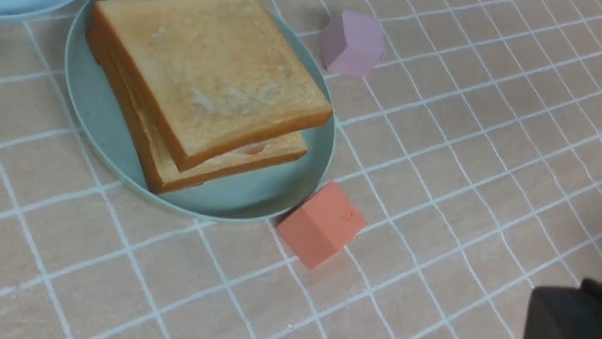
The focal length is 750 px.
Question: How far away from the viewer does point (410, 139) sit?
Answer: ~590 millimetres

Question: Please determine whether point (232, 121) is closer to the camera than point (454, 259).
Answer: Yes

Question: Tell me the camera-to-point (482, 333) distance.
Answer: ~535 millimetres

